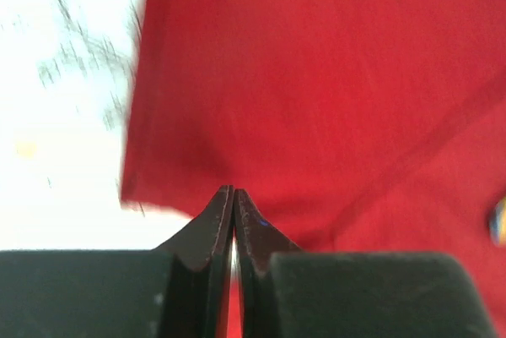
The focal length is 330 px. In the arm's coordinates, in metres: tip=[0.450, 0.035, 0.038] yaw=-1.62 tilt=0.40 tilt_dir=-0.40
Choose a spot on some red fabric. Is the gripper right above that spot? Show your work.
Red fabric: at (330, 81)
Where the gripper would land: (228, 172)
Gap right in the picture ≈ 0.045 m
Gap up in the picture ≈ 0.045 m
Picture right, in the arm's axes = (cos(yaw), sin(yaw)) = (cos(-1.62), sin(-1.62)) = (-0.049, -0.999)
Picture up, in the arm's axes = (-sin(yaw), cos(yaw)) = (0.999, -0.049)
Move = gap right × picture right + gap up × picture up = 0.045 × (-0.049, -0.999) + 0.045 × (0.999, -0.049) = (0.043, -0.047) m
Target = tip + move = (0.450, 0.035) + (0.043, -0.047) = (0.493, -0.012) m
Distance to move = √(0.043² + (-0.047)²) = 0.064 m
Lined up (within 0.02 m)? 0.064 ≥ 0.02, so no
